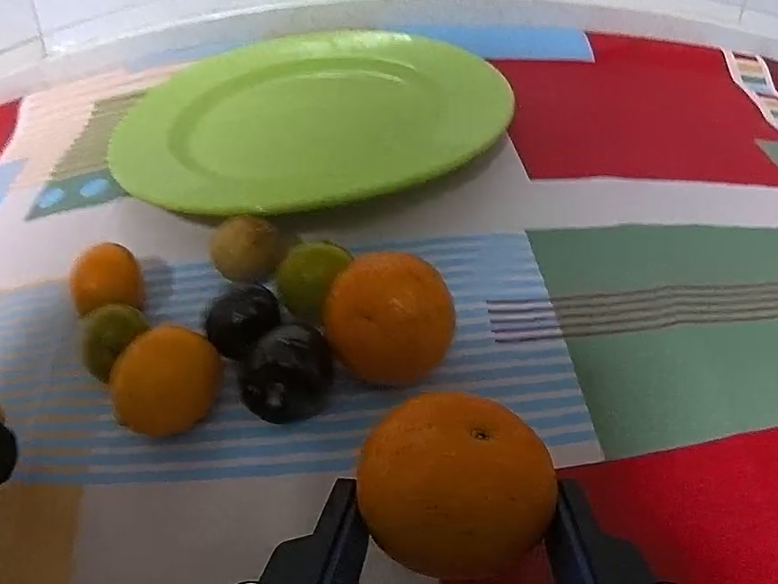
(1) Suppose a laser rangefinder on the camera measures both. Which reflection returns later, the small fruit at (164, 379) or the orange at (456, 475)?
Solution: The small fruit.
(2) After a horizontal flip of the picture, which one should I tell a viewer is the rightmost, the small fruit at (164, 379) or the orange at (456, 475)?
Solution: The small fruit.
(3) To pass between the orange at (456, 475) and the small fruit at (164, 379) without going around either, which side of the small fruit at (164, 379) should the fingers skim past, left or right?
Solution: Right.
